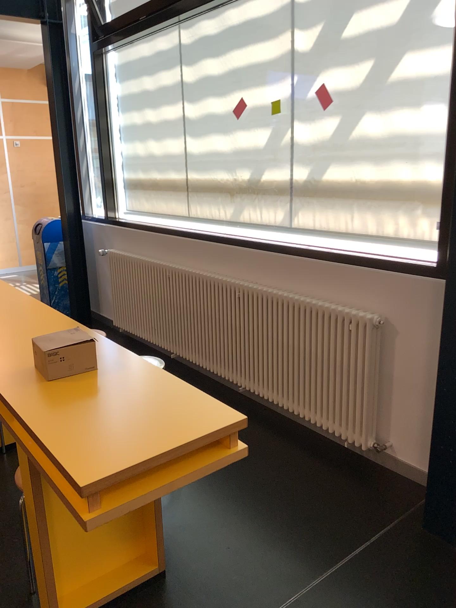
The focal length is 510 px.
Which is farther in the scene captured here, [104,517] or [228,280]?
[228,280]

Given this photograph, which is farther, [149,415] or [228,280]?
[228,280]

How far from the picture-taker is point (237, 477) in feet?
8.76

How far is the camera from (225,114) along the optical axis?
341 centimetres

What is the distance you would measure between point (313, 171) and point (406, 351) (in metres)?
1.22

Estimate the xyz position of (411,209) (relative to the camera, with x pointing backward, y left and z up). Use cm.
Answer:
(-266, -97, 46)

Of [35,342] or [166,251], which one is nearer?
[35,342]

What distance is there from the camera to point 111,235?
15.4 ft

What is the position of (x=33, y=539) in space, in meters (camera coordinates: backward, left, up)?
(-1.73, 0.66, -0.82)

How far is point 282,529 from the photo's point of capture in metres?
2.27

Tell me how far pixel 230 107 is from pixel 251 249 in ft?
3.16

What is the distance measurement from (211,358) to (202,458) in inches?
92.9

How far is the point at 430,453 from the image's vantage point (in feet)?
7.60

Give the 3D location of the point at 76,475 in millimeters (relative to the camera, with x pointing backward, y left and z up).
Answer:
(-1196, 357, -420)

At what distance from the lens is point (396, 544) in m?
2.17

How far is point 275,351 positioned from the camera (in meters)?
3.14

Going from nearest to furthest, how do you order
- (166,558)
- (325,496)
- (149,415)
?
(149,415) < (166,558) < (325,496)

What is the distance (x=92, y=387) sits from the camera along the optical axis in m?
1.65

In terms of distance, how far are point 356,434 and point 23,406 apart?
1.85m

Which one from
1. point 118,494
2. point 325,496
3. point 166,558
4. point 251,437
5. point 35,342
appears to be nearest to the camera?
point 118,494

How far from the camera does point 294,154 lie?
3105mm

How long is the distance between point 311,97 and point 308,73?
0.14m

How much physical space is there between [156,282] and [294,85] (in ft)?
6.27
